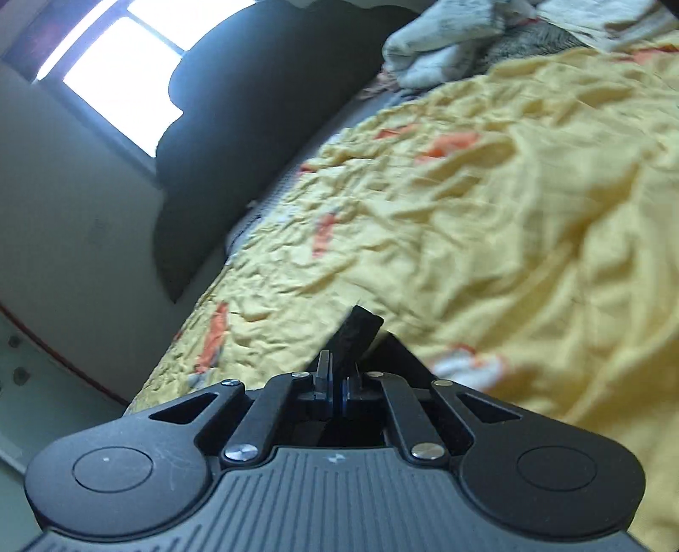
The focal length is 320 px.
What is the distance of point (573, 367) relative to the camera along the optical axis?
0.10 meters

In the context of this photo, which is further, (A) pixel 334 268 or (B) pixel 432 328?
(A) pixel 334 268

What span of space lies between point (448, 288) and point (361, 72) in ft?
5.02

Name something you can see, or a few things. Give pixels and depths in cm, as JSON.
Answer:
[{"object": "pants", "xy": [357, 336], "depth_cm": 10.8}]

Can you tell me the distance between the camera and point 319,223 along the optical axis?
413 mm

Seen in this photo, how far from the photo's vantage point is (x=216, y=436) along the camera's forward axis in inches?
2.55

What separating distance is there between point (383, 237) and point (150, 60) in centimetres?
161.9

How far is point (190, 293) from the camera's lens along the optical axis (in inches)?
56.58

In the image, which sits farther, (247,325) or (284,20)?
(284,20)

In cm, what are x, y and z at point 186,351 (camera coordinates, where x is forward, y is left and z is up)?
(56.6, 30.2, -13.1)

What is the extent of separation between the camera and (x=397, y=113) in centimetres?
48.6

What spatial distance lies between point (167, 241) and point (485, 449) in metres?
1.53

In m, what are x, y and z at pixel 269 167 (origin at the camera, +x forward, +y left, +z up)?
(1.353, 0.321, 0.537)

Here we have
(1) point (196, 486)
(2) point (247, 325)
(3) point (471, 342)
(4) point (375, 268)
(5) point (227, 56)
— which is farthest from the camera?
(5) point (227, 56)

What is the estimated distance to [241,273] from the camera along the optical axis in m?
0.58

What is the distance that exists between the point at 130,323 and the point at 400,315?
163.4 centimetres

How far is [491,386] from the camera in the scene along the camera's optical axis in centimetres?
12.7

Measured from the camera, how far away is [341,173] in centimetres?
47.6
